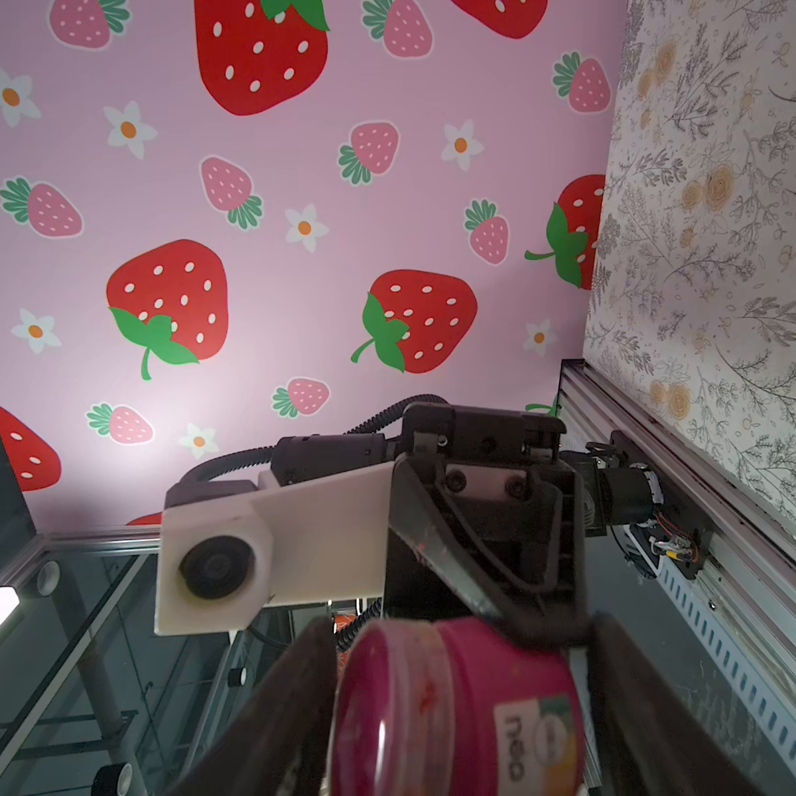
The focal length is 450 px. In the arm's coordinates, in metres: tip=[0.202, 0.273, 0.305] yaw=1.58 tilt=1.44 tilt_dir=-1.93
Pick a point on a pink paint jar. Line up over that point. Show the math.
Pink paint jar: at (455, 711)
Where the gripper would land: (461, 645)
Offset right in the picture ≈ 0.018 m
Offset up in the picture ≈ 0.001 m
Picture right, in the arm's axes = (cos(yaw), sin(yaw)) = (cos(1.58), sin(1.58)) = (-0.009, 1.000)
Picture up, in the arm's axes = (-sin(yaw), cos(yaw)) = (-1.000, -0.009)
Move = offset right * picture right + offset up * picture up = 0.018 * (-0.009, 1.000) + 0.001 * (-1.000, -0.009) = (-0.001, 0.018) m
Target = tip + move = (0.202, 0.273) + (-0.001, 0.018) = (0.201, 0.291) m
Distance to move = sqrt((-0.001)^2 + 0.018^2) = 0.018 m
Lined up before the move (within 0.02 m)? 0.018 < 0.02, so yes
